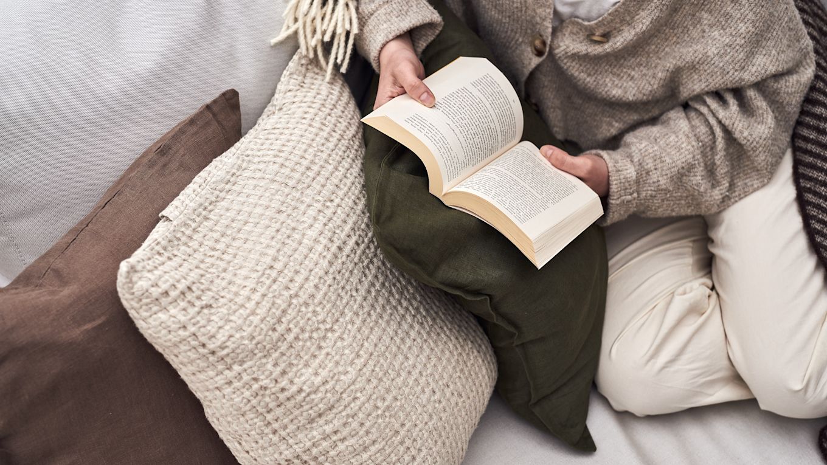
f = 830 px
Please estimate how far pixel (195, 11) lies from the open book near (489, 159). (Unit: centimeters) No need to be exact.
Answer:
32 centimeters.
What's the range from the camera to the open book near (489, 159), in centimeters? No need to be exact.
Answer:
82 centimeters.
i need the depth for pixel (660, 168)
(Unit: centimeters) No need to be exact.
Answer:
88 centimeters.
